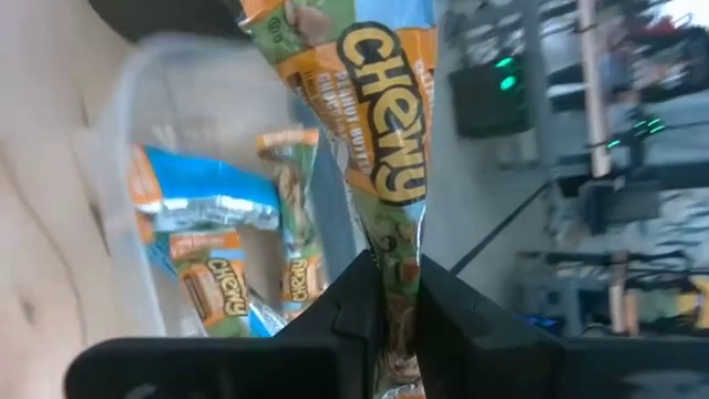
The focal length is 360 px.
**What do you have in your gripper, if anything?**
I'm holding a wrapped Chewy bar.

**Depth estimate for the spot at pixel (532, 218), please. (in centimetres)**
~351.3 cm.

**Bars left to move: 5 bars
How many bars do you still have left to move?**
I have 5 bars left to move.

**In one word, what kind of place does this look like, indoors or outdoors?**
Indoors

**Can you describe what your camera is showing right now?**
A wrapped Chewy bar is upright in the foreground between dark gripper fingers, above a clear bin holding several more wrapped bars. The bin is next to a pale wood-like surface on the left. On the right, the blurry background has racks or shelving, cables and some green lights.

